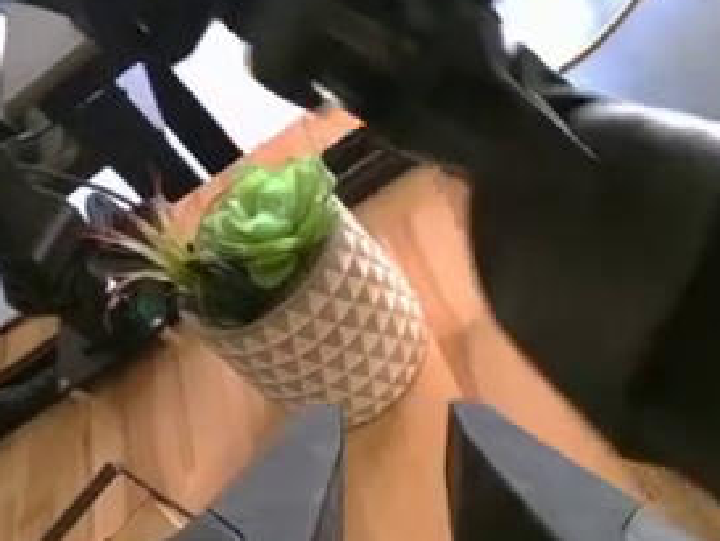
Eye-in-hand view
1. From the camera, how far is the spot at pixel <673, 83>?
It's roughly 1.975 m from the lens.
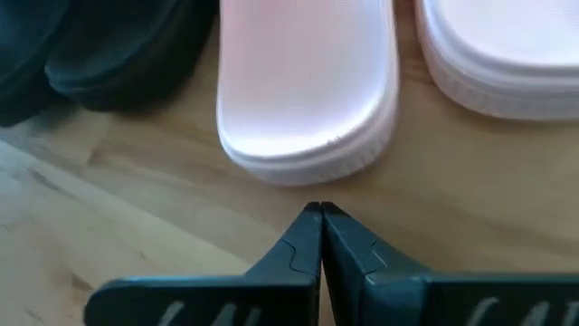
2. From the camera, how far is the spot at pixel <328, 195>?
It's roughly 0.125 m from the lens.
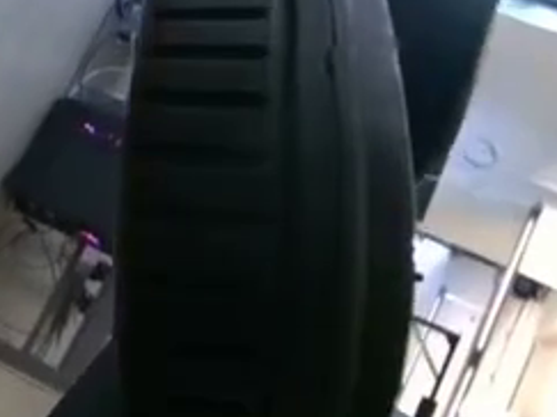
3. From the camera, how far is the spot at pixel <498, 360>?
It's roughly 5.053 m from the lens.
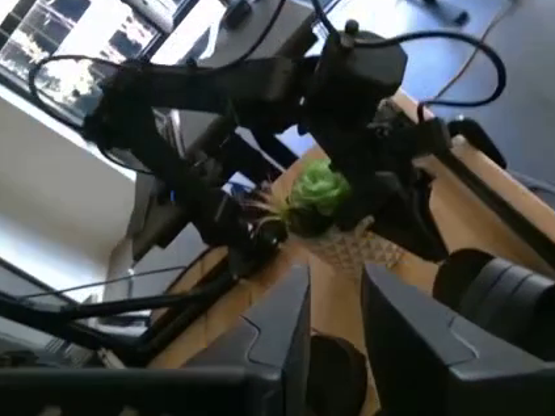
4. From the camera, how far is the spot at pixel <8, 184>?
It's roughly 3.543 m from the lens.
